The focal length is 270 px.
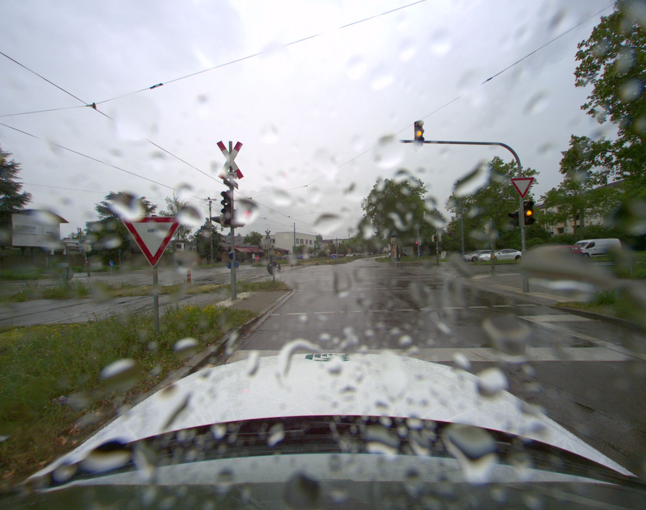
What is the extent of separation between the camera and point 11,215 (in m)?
37.7

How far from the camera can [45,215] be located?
45.1m

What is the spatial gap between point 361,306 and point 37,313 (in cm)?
903

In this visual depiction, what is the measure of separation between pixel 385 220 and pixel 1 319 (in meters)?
47.2

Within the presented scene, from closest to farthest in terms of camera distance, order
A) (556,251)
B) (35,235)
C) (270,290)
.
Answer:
(270,290), (556,251), (35,235)

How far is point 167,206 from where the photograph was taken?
47.1 m

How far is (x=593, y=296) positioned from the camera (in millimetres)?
6751

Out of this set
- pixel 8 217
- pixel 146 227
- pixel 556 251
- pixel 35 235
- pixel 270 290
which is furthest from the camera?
pixel 35 235

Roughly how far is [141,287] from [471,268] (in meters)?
21.2

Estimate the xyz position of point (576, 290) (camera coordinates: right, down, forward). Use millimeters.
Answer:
(8254, 1147, 8820)

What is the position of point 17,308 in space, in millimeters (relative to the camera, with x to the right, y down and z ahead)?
(-9651, 1650, 8608)

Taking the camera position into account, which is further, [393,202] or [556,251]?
[393,202]

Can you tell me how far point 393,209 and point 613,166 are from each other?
35.4 m

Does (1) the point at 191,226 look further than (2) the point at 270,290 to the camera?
Yes

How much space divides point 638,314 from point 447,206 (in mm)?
38533

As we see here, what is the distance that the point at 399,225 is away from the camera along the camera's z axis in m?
48.3

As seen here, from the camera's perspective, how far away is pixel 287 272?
22213 millimetres

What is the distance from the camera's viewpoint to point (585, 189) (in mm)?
37984

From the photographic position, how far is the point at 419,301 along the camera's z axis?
319 inches

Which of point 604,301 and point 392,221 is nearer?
point 604,301

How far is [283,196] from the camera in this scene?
9493 mm

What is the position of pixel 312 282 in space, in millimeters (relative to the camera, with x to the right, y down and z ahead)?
(-541, 1394, 13853)

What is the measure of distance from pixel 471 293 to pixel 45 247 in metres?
61.7
